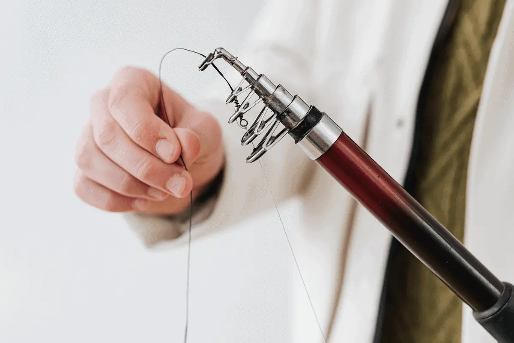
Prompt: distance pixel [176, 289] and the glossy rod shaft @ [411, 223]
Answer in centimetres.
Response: 18.8 centimetres

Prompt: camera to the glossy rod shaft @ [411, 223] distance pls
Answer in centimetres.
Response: 27.1 centimetres

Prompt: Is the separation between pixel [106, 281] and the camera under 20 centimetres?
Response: no

